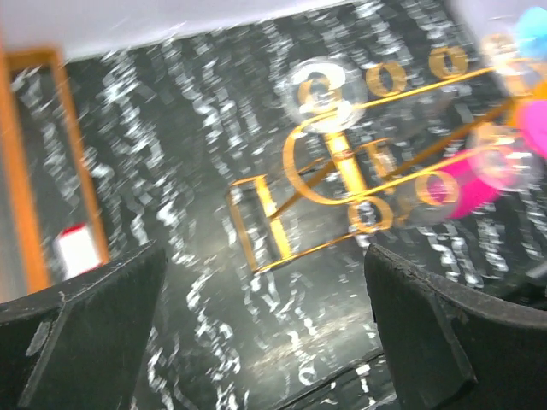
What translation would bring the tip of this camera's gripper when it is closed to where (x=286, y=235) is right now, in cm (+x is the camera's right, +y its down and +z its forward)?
(3.7, 3.2, 46.0)

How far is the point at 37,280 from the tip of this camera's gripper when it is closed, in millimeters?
346

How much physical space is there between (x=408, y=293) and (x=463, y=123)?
80.1 centimetres

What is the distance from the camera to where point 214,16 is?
69.2 cm

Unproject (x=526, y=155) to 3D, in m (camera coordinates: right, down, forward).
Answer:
(0.256, -0.051, 0.326)

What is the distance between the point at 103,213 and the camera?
1.838ft

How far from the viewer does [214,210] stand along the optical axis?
0.597 m

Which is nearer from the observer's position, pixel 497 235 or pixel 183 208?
pixel 183 208

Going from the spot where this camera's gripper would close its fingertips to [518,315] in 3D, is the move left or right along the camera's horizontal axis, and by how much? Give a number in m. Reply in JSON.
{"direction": "right", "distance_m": 0.056}

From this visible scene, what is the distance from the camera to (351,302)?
59.8cm

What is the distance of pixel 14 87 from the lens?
0.588 metres

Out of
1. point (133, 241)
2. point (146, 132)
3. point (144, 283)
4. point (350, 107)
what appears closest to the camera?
point (144, 283)

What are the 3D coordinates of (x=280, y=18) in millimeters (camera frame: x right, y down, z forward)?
(30, -422, 743)

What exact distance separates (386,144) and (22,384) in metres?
0.724

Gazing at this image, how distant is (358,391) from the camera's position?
56.0cm

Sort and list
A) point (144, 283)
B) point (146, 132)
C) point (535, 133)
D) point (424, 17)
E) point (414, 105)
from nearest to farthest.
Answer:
point (144, 283)
point (535, 133)
point (146, 132)
point (414, 105)
point (424, 17)

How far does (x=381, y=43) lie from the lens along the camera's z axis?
77.7 centimetres

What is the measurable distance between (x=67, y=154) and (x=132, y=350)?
564mm

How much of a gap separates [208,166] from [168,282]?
0.216 metres

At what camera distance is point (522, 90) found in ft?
1.162

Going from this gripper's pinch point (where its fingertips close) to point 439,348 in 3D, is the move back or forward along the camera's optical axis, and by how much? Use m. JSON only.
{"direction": "back", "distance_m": 0.066}

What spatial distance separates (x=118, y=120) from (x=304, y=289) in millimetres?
454

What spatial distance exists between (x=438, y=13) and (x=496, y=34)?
598mm

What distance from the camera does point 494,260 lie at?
67.6 cm

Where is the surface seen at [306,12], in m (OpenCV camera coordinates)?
(0.090, -0.447, 0.762)

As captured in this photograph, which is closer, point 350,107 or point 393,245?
point 350,107

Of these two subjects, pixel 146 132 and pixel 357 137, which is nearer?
pixel 146 132
